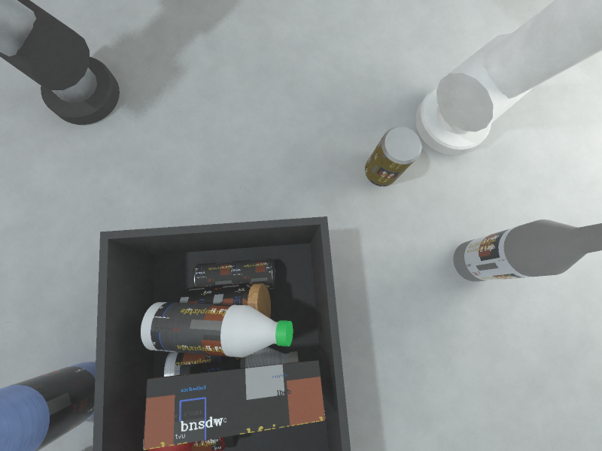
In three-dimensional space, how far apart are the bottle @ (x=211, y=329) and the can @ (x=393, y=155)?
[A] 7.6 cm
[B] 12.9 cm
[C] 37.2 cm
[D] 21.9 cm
[C]
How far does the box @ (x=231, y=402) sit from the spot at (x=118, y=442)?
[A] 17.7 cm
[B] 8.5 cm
[A]
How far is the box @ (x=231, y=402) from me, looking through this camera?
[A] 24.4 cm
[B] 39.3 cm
[B]
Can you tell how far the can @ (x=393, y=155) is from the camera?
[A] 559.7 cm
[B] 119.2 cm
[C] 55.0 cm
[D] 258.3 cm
[C]
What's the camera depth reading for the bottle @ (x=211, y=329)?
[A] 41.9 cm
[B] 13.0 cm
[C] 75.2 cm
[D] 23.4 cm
[A]
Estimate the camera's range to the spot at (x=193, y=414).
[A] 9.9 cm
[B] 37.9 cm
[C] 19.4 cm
[B]
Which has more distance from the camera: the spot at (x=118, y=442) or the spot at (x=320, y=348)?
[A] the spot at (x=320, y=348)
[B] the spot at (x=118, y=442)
[A]
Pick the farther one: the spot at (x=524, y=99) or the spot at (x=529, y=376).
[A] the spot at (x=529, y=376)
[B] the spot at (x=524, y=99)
[B]
